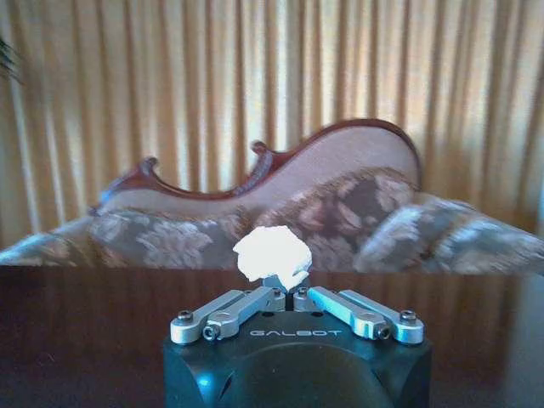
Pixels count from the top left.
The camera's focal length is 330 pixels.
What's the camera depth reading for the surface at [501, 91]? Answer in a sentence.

In this image, the depth of the surface at [501, 91] is roughly 6.8 feet.

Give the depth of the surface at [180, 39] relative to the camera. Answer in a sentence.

The camera sees the surface at [180, 39] at a depth of 6.7 feet.

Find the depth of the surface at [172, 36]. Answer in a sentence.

Relative to the camera, the surface at [172, 36] sits at a depth of 6.7 feet.

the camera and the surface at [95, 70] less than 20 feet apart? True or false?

true

